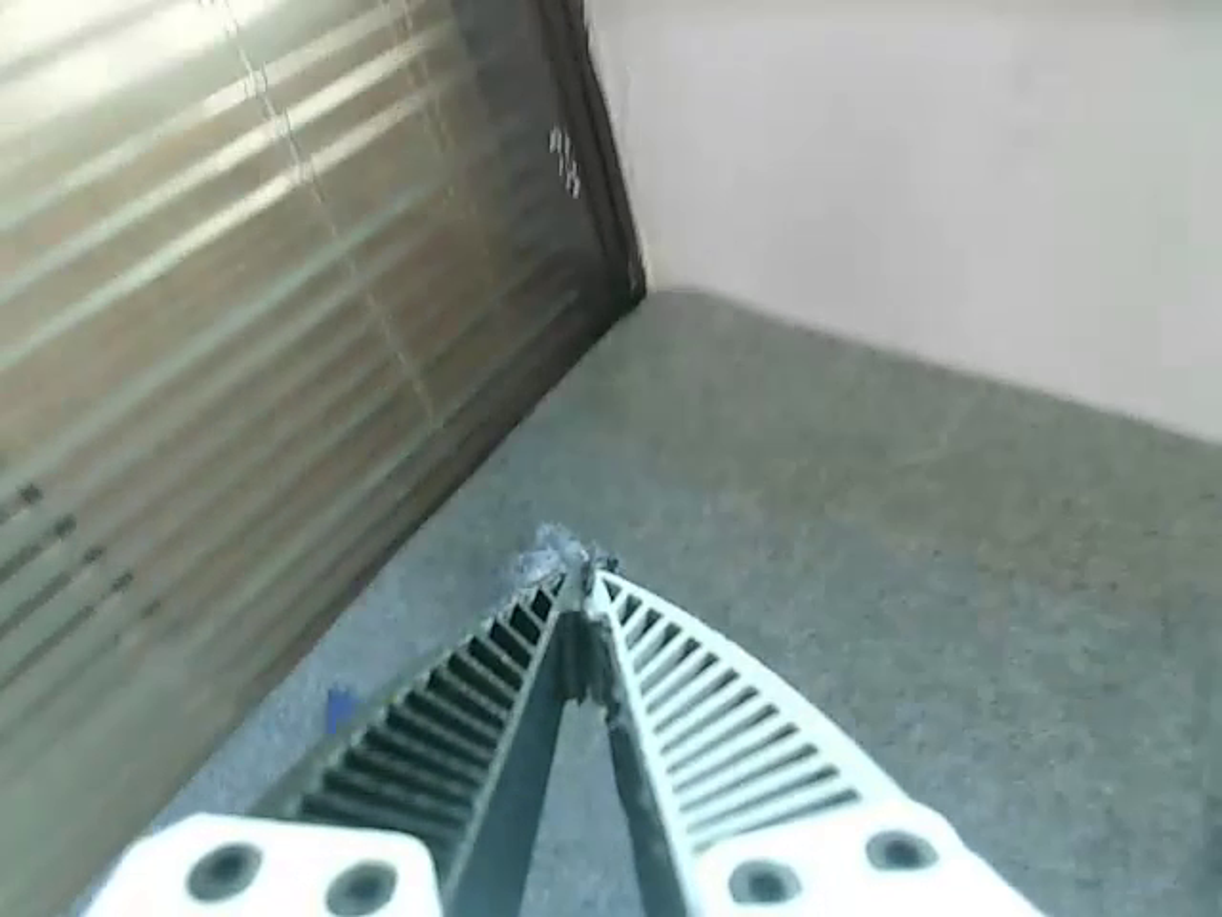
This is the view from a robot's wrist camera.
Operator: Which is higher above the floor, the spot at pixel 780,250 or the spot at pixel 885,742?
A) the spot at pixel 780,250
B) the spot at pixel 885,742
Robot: A
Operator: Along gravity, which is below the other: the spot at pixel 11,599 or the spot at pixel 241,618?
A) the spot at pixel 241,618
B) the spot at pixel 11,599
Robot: A
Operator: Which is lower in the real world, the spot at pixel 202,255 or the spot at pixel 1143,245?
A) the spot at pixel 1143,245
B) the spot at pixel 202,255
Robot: A
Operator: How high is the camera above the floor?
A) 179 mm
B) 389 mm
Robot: B
